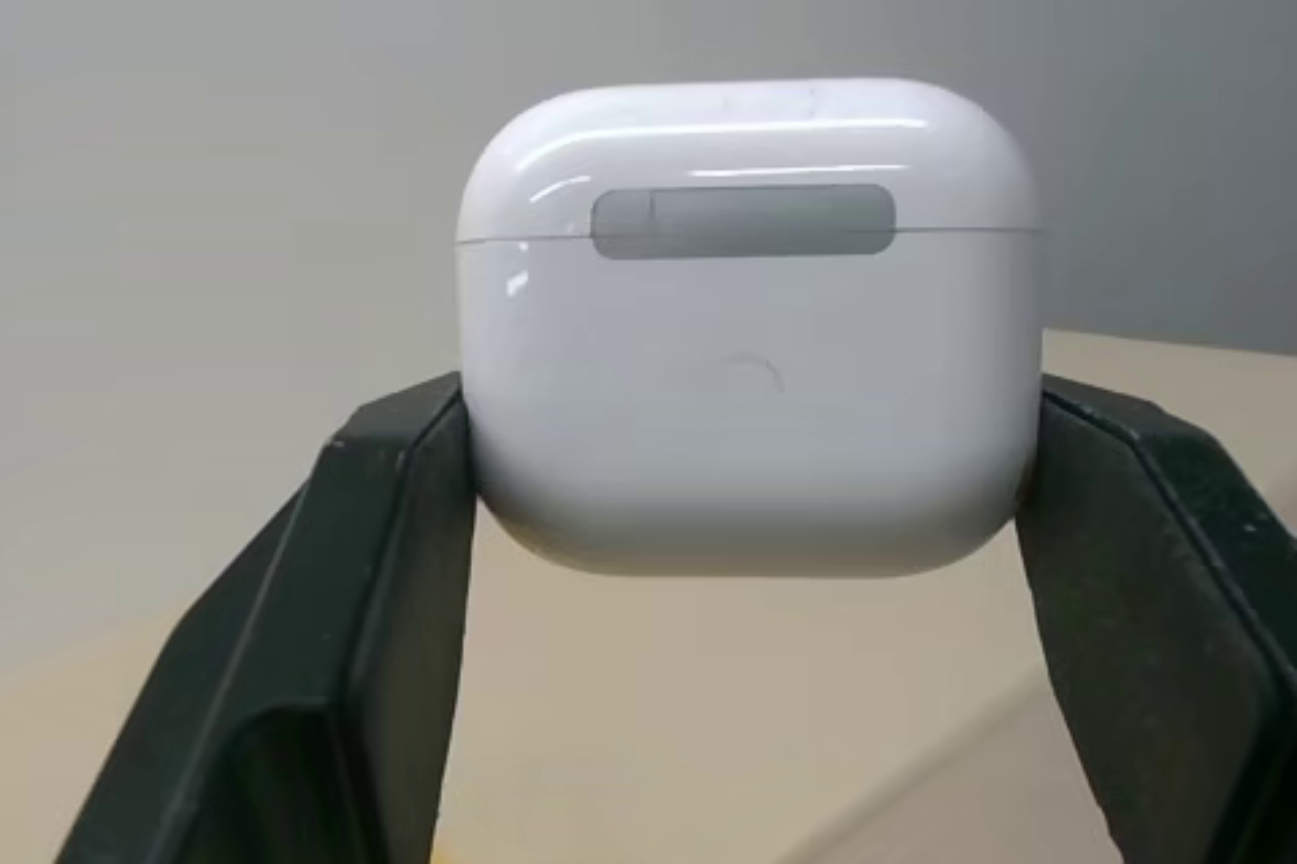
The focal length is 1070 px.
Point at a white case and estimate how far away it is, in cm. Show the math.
Pixel: (740, 364)
Opposite edges: (461, 326), (1038, 326)
Span in pixels = 1038 - 461 = 577 px
Physical span ≈ 4.8 cm
Distance from the camera = focal length * physical span / span in pixels = 1070 * 4.8 / 577 = 8.9 cm
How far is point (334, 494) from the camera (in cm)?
7.5
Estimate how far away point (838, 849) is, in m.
0.34
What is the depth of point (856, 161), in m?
0.09
